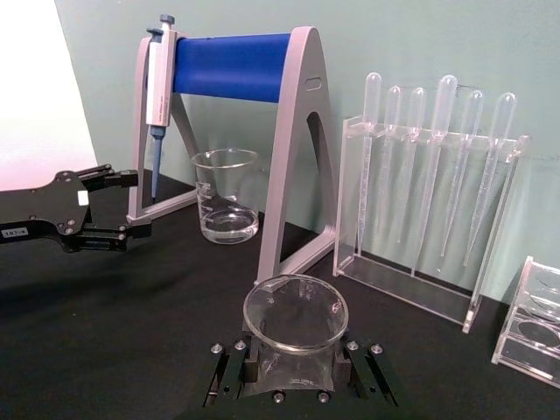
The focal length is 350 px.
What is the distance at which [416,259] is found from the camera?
41.4 cm

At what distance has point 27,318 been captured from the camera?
1.162 ft

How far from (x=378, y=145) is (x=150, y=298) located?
308 millimetres

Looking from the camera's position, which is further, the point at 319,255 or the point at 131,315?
the point at 319,255

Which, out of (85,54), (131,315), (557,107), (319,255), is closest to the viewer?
(557,107)

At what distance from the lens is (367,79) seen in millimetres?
325

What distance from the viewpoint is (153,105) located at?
1.450ft

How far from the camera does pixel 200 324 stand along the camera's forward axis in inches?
13.61

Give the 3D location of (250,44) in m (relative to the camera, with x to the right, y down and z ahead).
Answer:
(-0.029, -0.177, 0.365)

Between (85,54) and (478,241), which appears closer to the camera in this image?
(478,241)

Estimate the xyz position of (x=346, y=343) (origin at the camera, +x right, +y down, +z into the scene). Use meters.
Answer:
(0.028, 0.055, 0.142)

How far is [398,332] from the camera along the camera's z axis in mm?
332

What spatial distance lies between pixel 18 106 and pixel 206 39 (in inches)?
27.01

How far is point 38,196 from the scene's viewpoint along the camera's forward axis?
12.12 inches

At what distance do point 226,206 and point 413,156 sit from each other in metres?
0.24

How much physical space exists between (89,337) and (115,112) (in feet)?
2.08

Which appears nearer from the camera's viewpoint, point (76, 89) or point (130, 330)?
point (130, 330)

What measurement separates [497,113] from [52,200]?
392 mm

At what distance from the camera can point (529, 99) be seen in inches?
11.69

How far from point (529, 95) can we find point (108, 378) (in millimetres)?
435

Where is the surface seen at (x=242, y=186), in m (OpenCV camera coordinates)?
(-0.046, -0.031, 0.459)

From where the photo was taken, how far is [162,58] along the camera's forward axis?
0.43 m

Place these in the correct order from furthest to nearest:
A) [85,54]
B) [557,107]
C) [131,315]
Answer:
[85,54] → [131,315] → [557,107]
